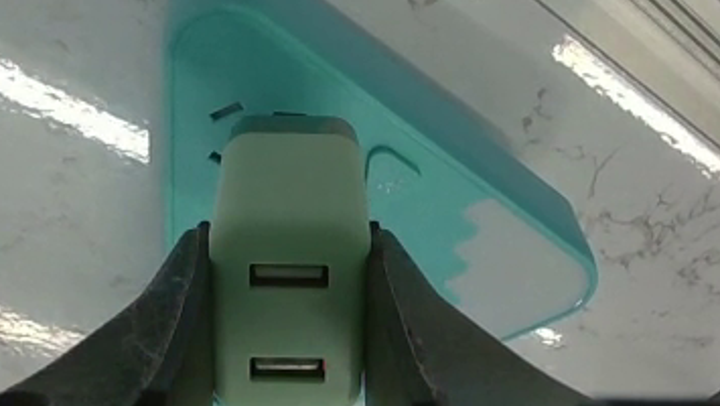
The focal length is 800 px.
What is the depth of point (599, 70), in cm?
24.1
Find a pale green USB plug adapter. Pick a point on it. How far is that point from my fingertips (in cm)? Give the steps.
Where the fingertips would meet: pixel (292, 246), depth ≈ 14.9 cm
Pale green USB plug adapter: pixel (291, 220), depth ≈ 12.6 cm
Ahead = object depth − fingertip depth = 12.6 − 14.9 = -2.3 cm
Right of the fingertips ≈ 0.0 cm
Down from the fingertips ≈ -0.7 cm
Total distance = √(ahead² + right² + down²) = √((-2.3)² + 0.0² + (-0.7)²) = 2.4 cm
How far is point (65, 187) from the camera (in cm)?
21.8
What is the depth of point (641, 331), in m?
0.318
